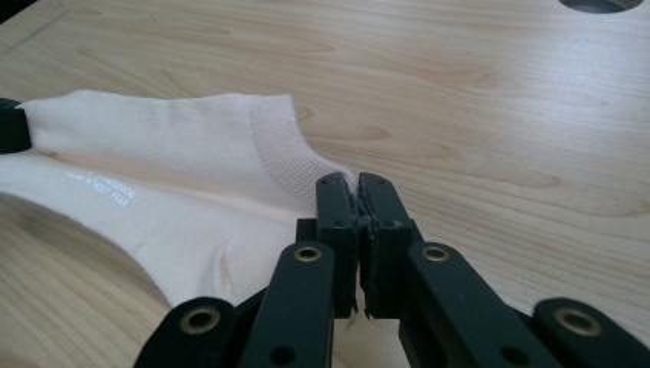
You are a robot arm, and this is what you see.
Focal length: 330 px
(1) How much distance lies between the spot at <572, 124> and the ribbed cuff at <279, 149>, point to point? I need it in cm.
Solution: 14.6 cm
(2) Along the viewing direction, how far away is the ribbed cuff at <279, 149>? I need it in cm.
Solution: 14.7 cm
(3) So is the spot at <503, 132> further from the camera than 10 cm, would you say? Yes or no?
Solution: Yes
(4) what is distance of the spot at <218, 285> to the camera
I need it in cm.
Solution: 12.6 cm
(5) How far back from the lens is the spot at <198, 26>? I need it in cm.
Solution: 29.1 cm
